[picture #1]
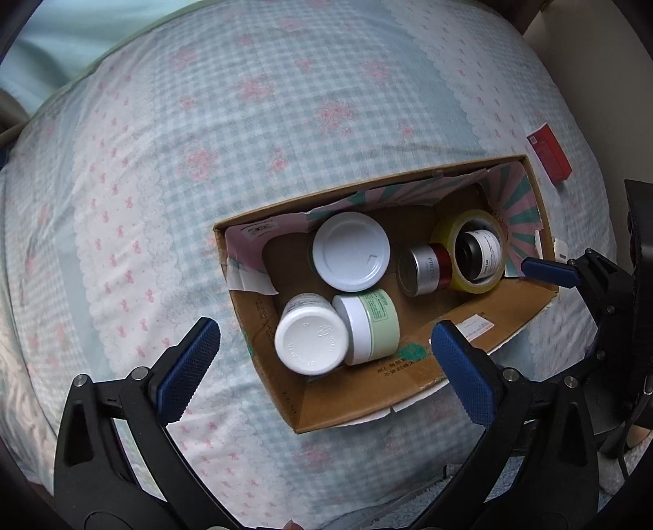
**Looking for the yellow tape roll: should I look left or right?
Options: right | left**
right

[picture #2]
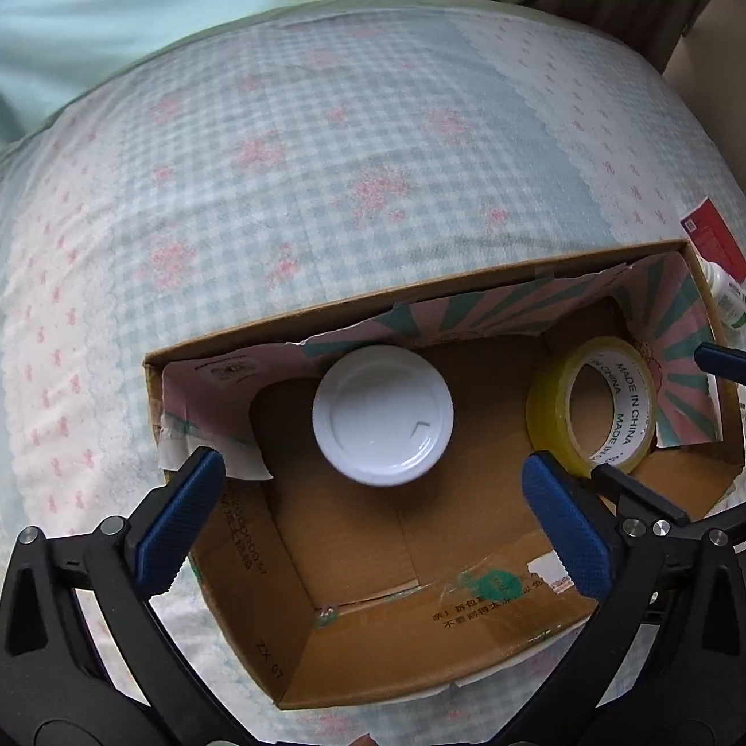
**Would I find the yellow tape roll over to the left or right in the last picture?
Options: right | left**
right

